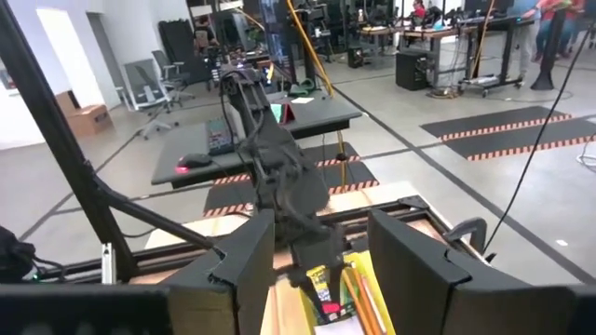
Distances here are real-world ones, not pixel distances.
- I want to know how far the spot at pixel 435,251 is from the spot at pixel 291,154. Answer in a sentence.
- The actual distance between the spot at pixel 435,251 and the spot at pixel 291,154 is close to 40.4 centimeters.
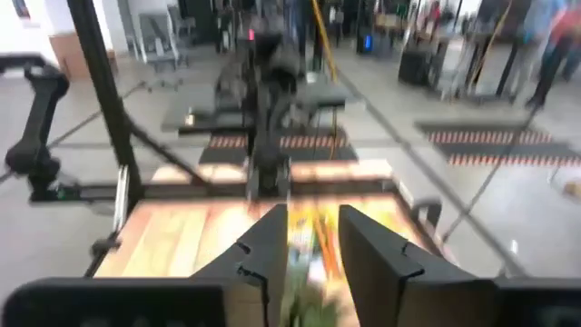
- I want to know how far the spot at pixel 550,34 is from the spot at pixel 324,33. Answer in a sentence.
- The actual distance between the spot at pixel 550,34 and the spot at pixel 324,33 is close to 440.2 centimeters.
